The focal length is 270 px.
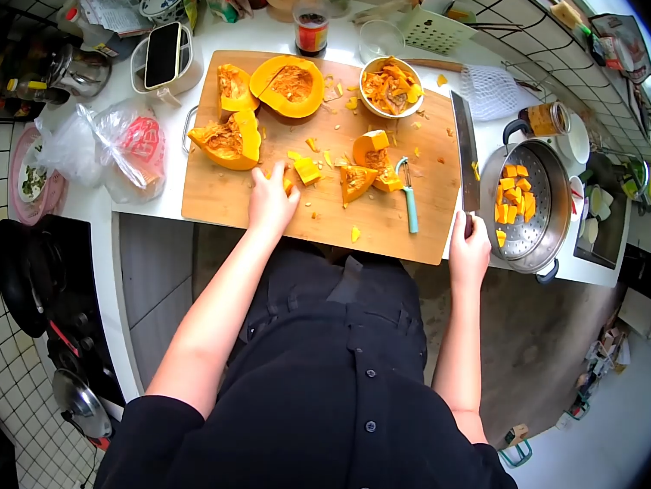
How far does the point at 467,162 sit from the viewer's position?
1.248 ft

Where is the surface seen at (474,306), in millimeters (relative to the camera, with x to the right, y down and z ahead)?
(226, 91, 346)

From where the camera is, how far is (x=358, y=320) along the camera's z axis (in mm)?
327

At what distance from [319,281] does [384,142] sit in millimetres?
243

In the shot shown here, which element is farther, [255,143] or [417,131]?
[417,131]

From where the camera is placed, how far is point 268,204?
402mm

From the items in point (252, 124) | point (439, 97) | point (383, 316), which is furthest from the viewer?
point (439, 97)

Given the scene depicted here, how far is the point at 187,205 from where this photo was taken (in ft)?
1.566

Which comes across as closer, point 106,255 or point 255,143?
point 255,143

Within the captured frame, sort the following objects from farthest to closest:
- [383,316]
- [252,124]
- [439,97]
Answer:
[439,97] → [252,124] → [383,316]

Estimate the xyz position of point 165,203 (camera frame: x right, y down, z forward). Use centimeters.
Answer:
(-35.3, -9.4, 50.6)

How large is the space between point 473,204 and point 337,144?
10.66 inches

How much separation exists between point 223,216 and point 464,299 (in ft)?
1.479

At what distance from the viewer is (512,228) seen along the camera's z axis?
1.844 feet

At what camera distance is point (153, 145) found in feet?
1.308

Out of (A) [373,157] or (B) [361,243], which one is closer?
(A) [373,157]

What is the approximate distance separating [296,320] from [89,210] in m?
0.593

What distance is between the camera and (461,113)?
36.3 centimetres

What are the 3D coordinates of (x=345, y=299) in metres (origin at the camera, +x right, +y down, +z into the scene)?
(0.028, 0.074, 0.356)

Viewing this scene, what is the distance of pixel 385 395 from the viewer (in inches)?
7.40

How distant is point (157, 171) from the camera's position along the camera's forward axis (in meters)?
0.438

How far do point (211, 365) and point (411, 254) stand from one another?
1.383 ft

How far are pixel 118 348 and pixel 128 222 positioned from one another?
38.2cm
